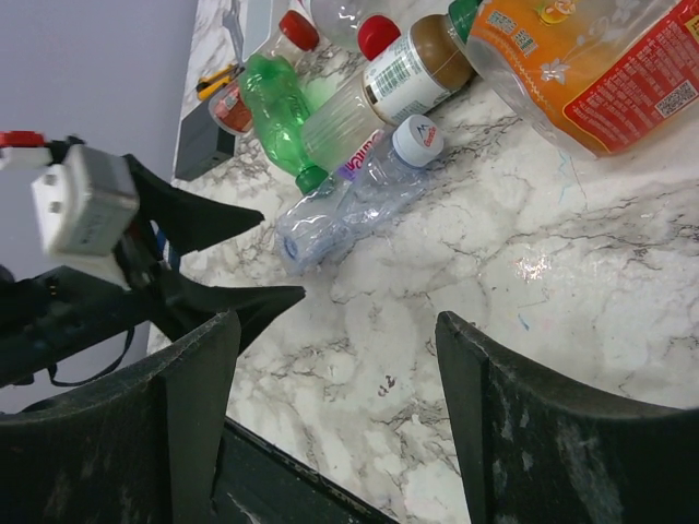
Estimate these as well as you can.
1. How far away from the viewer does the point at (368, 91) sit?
301 millimetres
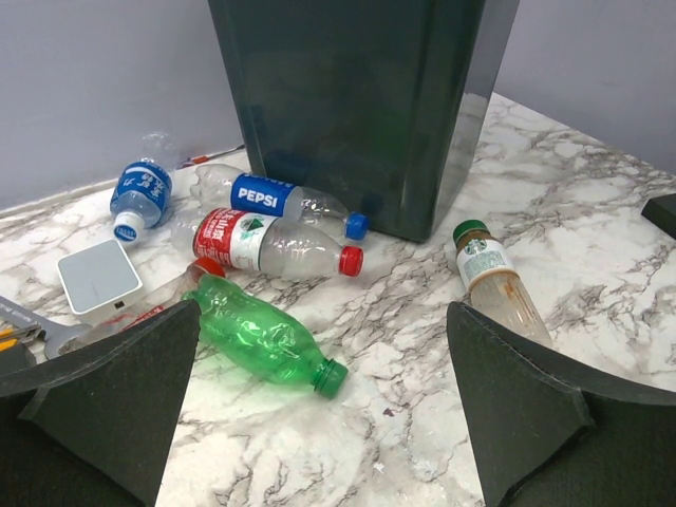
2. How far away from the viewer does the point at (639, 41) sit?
629 millimetres
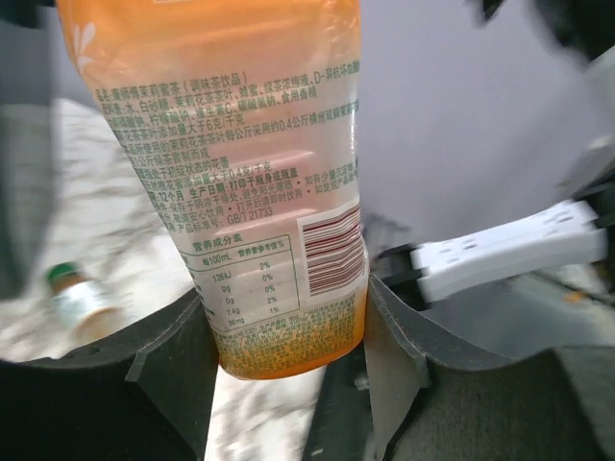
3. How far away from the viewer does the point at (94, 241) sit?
533 millimetres
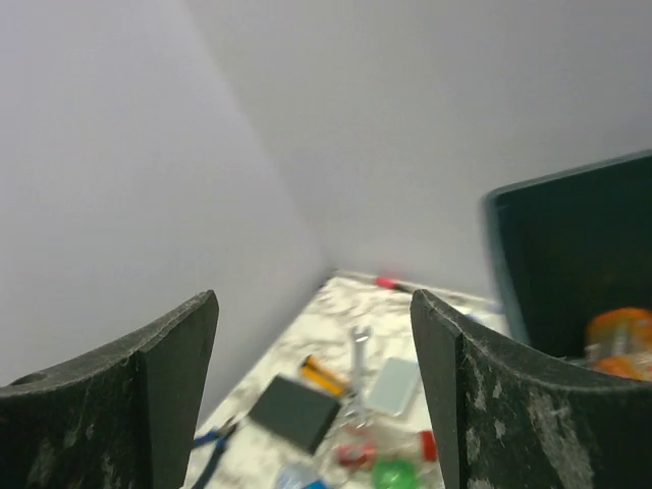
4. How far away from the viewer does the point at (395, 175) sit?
702 millimetres
